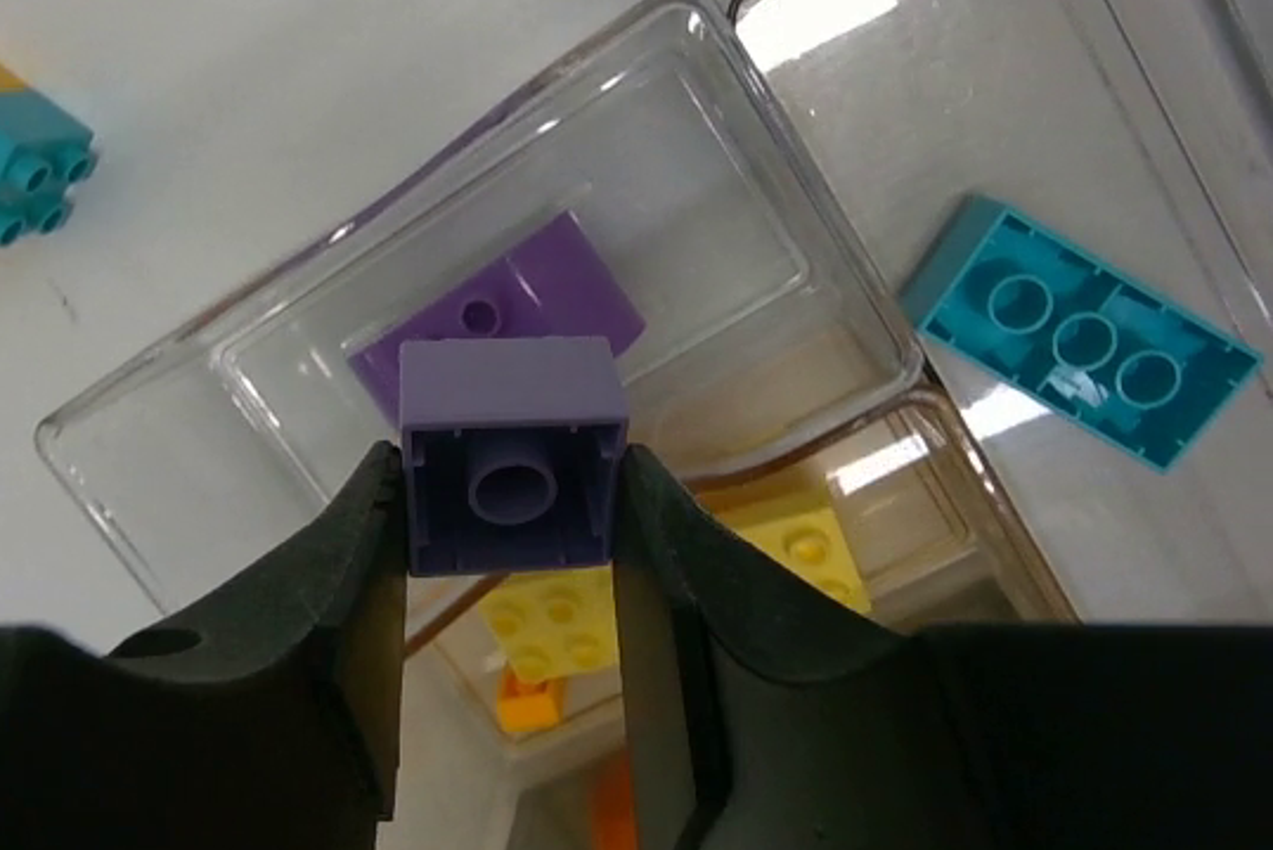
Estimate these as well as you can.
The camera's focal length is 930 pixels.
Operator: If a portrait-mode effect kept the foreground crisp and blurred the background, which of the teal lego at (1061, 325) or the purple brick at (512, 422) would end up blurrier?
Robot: the teal lego
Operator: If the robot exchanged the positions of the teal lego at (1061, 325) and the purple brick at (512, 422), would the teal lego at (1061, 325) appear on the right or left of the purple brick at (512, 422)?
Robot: left
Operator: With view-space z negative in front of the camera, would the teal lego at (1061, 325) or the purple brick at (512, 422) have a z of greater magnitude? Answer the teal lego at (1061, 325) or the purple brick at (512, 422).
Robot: the teal lego
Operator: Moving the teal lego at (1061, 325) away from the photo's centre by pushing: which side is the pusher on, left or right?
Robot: left
